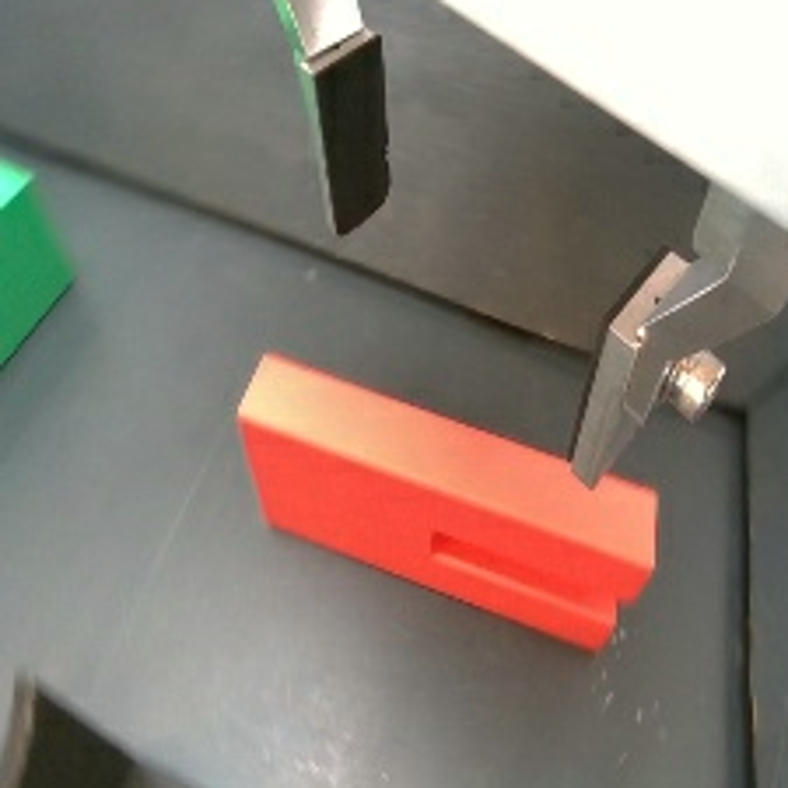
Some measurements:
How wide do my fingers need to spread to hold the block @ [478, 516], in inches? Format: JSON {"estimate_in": 2.4}
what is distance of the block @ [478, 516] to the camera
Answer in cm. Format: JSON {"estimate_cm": 19.0}
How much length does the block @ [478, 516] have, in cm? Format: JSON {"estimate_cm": 14.9}
